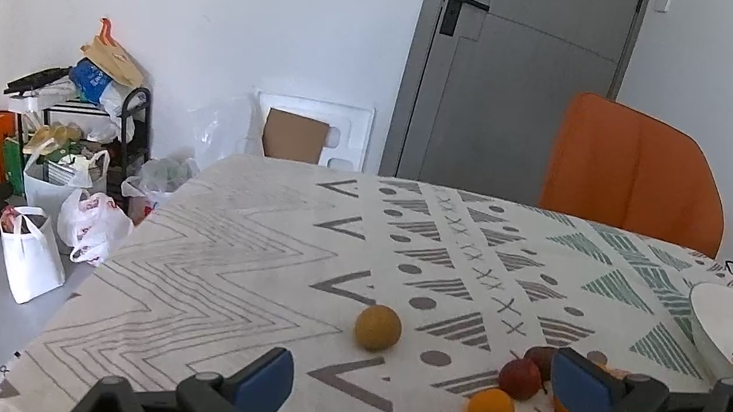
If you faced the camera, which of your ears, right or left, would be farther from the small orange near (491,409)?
right
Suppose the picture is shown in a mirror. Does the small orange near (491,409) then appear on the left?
yes
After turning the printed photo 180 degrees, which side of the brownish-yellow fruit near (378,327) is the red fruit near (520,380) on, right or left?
left
